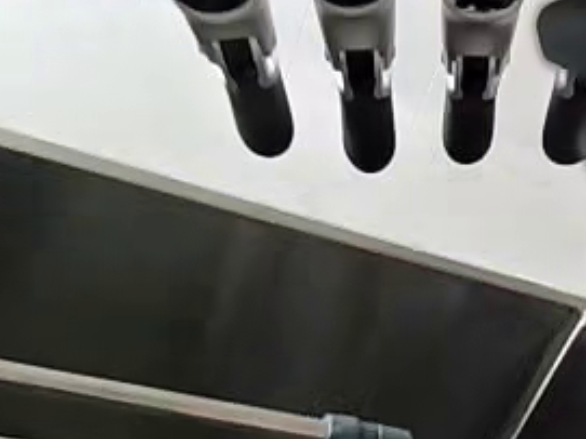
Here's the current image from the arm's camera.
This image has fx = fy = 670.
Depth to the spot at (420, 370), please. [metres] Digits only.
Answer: 0.442
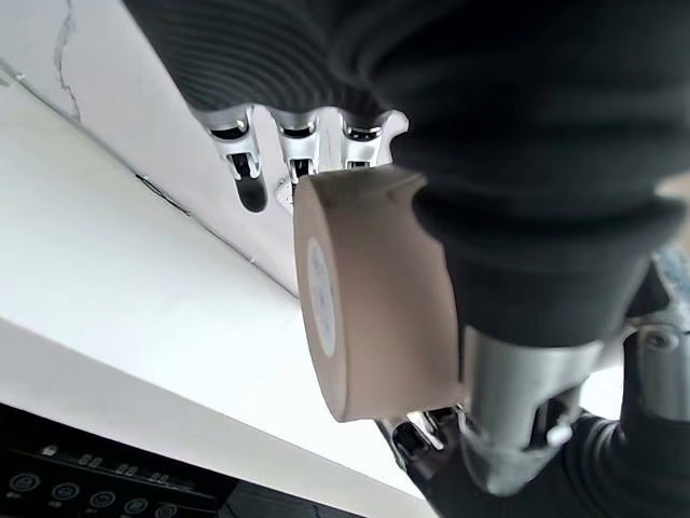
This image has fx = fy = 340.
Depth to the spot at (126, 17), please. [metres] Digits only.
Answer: 0.547
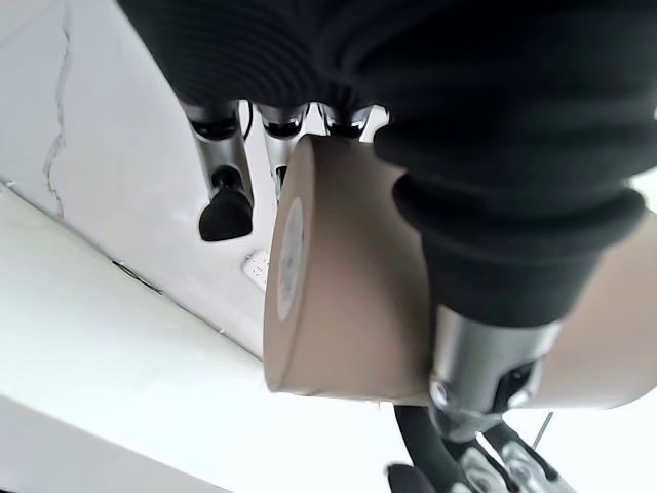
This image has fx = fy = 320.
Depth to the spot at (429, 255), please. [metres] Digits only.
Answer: 0.067
